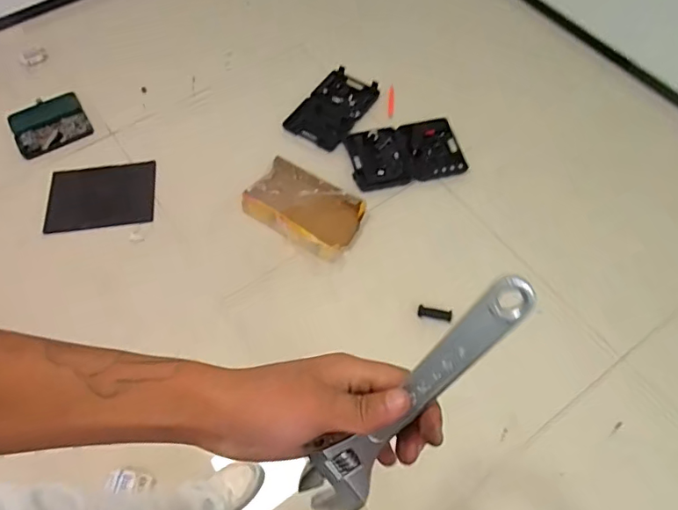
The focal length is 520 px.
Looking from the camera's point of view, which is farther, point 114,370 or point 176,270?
point 176,270

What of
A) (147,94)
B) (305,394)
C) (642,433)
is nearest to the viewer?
(305,394)

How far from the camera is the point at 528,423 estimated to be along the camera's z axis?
1337 mm

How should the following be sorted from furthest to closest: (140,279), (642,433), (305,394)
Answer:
1. (140,279)
2. (642,433)
3. (305,394)

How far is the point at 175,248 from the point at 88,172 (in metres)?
0.42

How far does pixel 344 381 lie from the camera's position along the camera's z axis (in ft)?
0.99

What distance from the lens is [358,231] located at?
1.61m

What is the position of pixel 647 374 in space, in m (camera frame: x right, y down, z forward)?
(0.831, 0.320, 1.392)

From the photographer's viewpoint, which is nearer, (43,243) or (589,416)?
(589,416)

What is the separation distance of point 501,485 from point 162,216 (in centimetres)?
124.0

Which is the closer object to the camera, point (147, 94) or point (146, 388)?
point (146, 388)

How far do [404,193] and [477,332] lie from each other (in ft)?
4.69

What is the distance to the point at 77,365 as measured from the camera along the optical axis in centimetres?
29.8

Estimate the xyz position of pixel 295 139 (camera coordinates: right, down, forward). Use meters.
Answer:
(-0.153, -0.407, 1.820)

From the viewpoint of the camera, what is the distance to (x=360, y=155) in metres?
1.77

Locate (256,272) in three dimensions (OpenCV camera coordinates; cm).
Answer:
(-25.0, 5.2, 157.6)

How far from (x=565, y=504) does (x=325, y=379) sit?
3.940 ft

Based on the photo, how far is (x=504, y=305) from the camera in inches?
10.66

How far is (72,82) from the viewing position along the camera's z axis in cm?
188.6

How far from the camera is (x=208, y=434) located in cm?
29.7

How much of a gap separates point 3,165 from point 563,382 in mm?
1853

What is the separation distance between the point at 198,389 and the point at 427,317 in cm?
124.3

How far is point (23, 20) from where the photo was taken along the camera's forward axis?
203.2 cm
